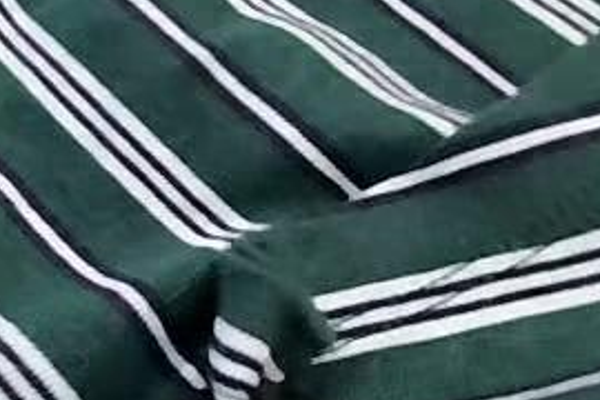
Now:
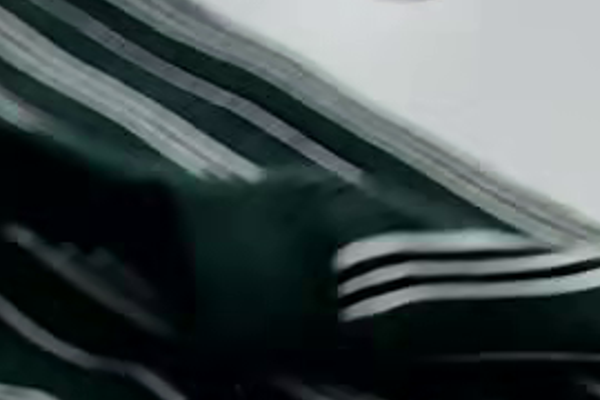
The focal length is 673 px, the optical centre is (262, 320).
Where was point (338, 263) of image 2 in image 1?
moved
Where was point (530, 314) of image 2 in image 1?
moved
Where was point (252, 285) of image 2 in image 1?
moved
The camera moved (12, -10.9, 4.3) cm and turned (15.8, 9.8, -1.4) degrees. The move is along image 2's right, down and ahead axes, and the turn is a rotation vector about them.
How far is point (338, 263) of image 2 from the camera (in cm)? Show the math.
In image 1: it moved, so can't triangulate
Estimated depth ≈ 8.7 cm
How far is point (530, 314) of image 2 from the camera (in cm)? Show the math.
In image 1: it moved, so can't triangulate
Estimated depth ≈ 8.8 cm
